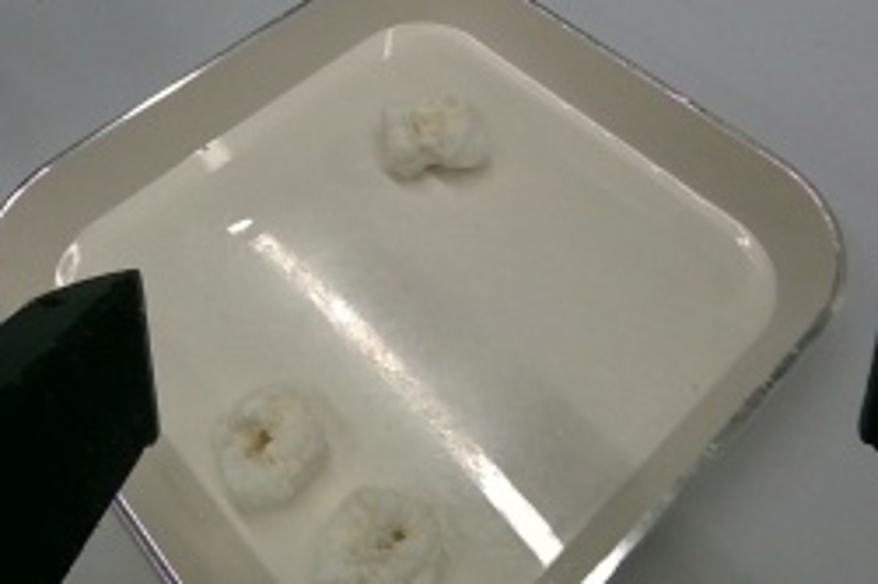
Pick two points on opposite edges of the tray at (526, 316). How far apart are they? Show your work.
Actual span ≈ 15.6 cm
Edge pixels: (126, 516), (730, 129)
Span in the image = √((730 − 126)² + (516 − 129)²) = 717 px
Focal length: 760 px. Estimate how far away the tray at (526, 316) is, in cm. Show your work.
Distance = focal length × actual span / span in the image = 760 × 15.6 / 717 = 16.5 cm
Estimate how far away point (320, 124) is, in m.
0.21
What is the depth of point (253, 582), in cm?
14.4
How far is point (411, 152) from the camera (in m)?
0.19
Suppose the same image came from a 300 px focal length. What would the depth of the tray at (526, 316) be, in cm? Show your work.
Distance = focal length × actual span / span in the image = 300 × 15.6 / 717 = 6.5 cm
